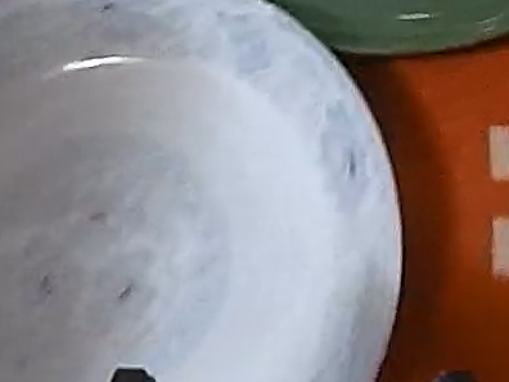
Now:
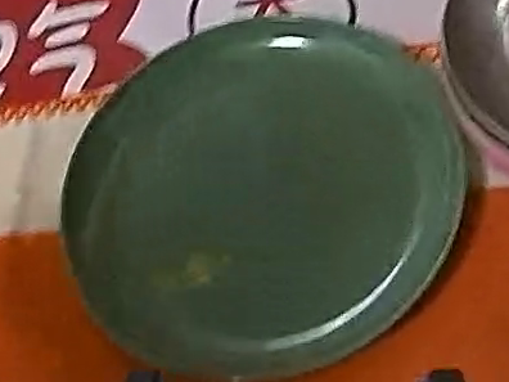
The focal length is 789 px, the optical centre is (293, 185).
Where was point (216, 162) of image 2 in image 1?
out of view
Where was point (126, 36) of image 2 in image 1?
out of view
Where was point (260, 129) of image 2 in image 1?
out of view
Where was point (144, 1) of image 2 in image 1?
out of view
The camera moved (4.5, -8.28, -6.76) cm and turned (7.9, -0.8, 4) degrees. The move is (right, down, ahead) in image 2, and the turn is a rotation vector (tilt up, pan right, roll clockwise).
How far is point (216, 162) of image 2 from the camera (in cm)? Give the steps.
Same point in image 1: out of view, so can't triangulate
Depth by eye ≈ 35.9 cm
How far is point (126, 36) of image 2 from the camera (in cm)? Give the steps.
Same point in image 1: out of view, so can't triangulate
Depth by eye ≈ 42.1 cm
